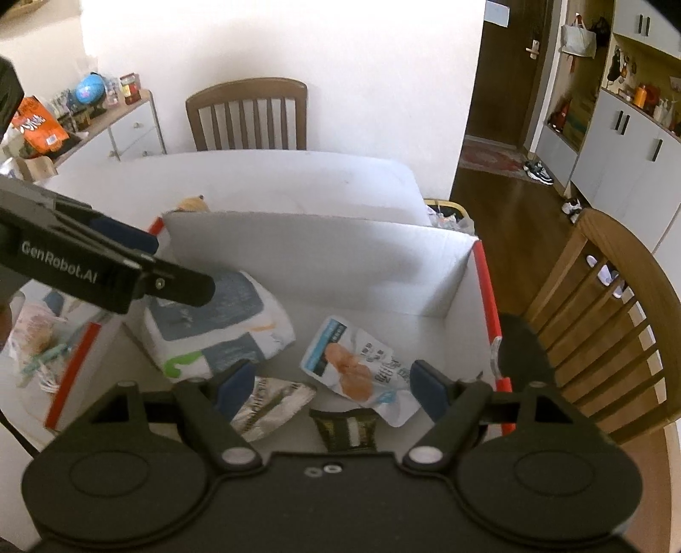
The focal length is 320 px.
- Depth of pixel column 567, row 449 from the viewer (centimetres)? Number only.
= 4.8
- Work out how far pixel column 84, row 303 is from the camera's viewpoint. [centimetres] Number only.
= 32.4
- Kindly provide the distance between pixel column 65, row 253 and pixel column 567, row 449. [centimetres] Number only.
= 15.3
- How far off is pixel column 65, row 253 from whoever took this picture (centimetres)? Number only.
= 7.9
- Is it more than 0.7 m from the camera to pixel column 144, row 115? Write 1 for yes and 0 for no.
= 1
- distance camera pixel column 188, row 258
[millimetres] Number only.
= 288
